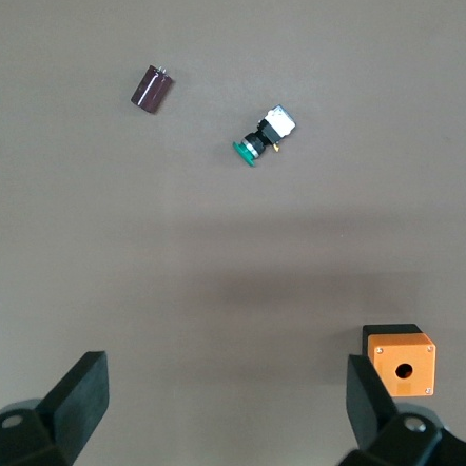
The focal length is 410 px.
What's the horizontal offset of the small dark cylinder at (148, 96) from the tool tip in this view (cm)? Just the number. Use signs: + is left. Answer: +12.1
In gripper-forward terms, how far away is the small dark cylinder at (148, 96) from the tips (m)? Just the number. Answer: 0.361
